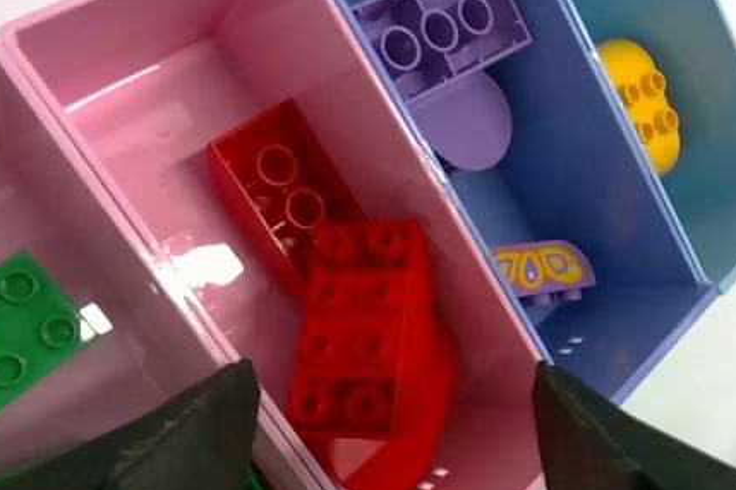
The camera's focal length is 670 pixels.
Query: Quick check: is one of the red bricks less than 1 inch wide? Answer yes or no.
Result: No.
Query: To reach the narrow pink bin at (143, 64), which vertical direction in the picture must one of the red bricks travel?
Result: up
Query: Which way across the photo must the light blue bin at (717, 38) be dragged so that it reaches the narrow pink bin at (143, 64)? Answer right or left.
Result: left
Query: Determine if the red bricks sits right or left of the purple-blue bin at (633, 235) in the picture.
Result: left
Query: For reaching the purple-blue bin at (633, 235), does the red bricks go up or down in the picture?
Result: up
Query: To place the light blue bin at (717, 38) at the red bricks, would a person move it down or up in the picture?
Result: down
